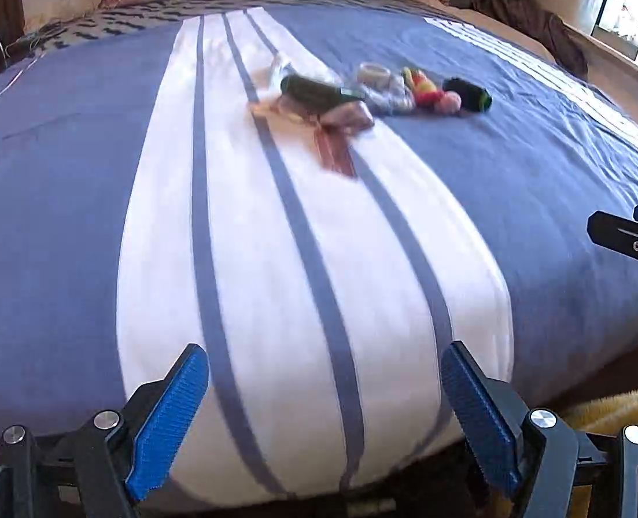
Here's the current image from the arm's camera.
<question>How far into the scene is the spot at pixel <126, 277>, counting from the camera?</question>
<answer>It's about 16.5 cm away.</answer>
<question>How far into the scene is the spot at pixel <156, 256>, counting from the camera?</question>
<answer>It's about 17.4 cm away.</answer>
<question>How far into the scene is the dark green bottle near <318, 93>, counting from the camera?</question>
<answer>It's about 26.6 cm away.</answer>
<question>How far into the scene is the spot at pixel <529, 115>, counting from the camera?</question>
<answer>It's about 34.3 cm away.</answer>
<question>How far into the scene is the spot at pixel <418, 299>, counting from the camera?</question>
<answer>It's about 16.8 cm away.</answer>
